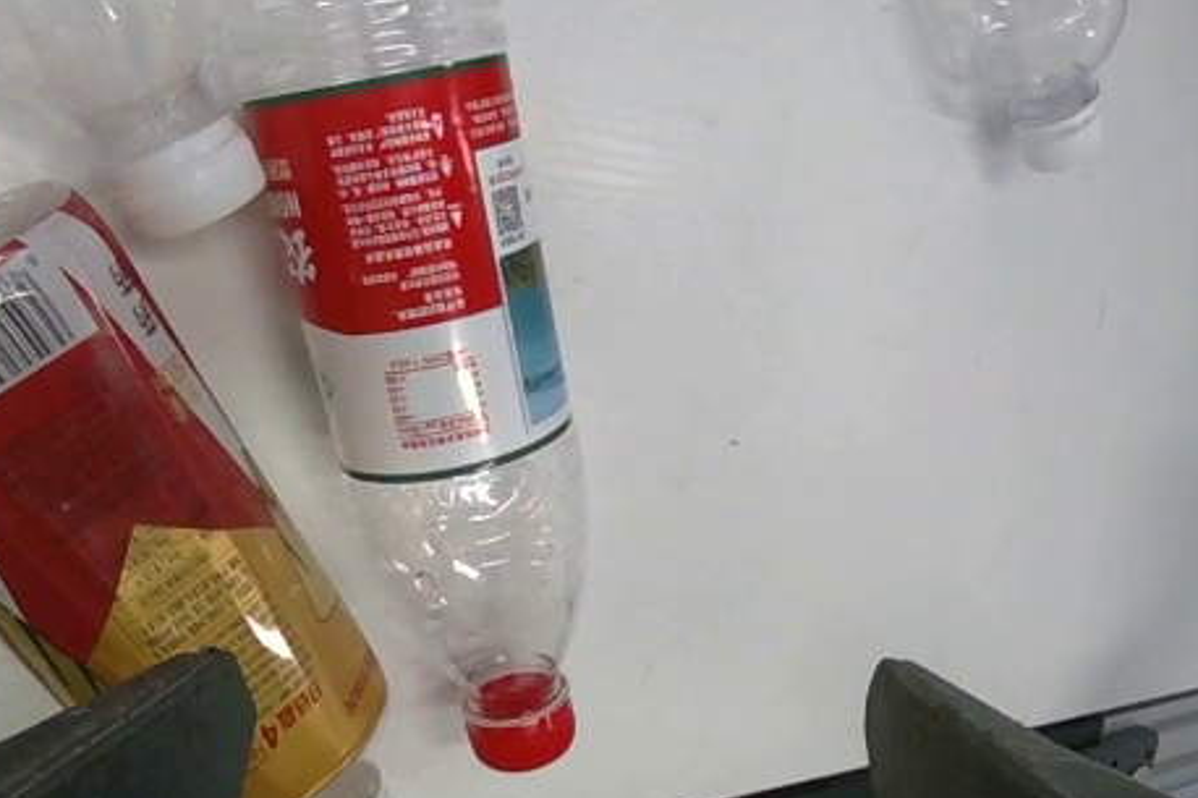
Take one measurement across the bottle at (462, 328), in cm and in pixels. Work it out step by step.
Physical span ≈ 5.9 cm
Edge pixels: (311, 356), (550, 313)
Apparent span = √((550 - 311)² + (356 - 313)²) = 243 px
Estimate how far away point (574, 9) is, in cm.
32.9
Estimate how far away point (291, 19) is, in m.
0.247
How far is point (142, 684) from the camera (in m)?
0.127
